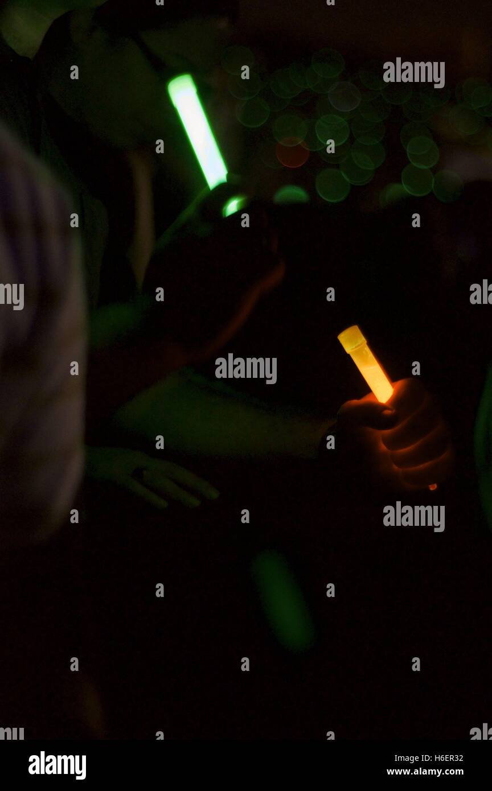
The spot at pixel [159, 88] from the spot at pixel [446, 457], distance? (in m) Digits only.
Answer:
0.378
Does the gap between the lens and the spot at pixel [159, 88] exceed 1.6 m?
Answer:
No
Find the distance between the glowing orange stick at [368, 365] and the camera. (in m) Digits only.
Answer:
0.906
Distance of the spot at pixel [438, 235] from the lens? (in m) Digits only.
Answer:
0.919
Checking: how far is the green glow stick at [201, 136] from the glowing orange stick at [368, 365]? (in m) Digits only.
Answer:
0.229
